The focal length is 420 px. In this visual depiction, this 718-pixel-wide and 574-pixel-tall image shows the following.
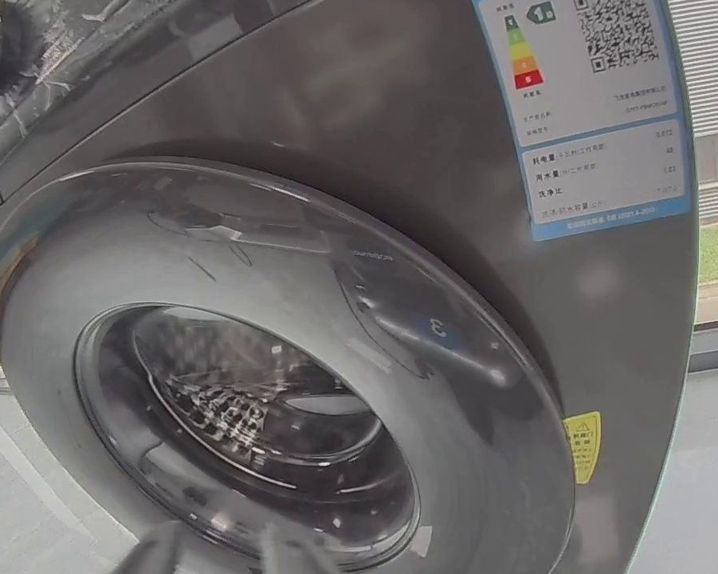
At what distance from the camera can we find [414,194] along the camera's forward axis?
17.2 centimetres

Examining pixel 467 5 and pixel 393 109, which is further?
pixel 393 109

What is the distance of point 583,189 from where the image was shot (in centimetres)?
15.6

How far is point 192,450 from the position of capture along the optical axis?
40.4cm

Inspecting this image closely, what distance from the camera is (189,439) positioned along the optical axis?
0.406 m

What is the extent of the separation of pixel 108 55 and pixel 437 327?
0.638ft

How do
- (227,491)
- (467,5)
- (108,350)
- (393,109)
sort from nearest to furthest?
(467,5), (393,109), (108,350), (227,491)

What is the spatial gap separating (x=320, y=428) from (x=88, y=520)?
0.860 meters

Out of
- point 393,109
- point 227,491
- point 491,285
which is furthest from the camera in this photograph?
point 227,491

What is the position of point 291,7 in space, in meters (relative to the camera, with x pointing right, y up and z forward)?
(-0.019, 0.104, 0.140)

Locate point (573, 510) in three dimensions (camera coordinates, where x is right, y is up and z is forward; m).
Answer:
(0.134, -0.125, 0.228)

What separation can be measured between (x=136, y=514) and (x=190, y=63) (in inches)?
16.81

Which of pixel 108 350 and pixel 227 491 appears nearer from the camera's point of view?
pixel 108 350

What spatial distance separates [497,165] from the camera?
15.9 centimetres

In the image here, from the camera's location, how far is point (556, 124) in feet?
0.482

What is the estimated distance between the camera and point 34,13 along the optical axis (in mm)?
147

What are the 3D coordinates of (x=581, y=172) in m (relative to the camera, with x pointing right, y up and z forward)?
(0.084, 0.041, 0.153)

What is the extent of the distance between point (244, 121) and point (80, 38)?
9.2cm

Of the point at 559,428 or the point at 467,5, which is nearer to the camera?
the point at 467,5

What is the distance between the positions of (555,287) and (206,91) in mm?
167

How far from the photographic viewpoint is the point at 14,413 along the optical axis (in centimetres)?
143.8

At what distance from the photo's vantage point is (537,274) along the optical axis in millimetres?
176

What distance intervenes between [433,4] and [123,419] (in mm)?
400
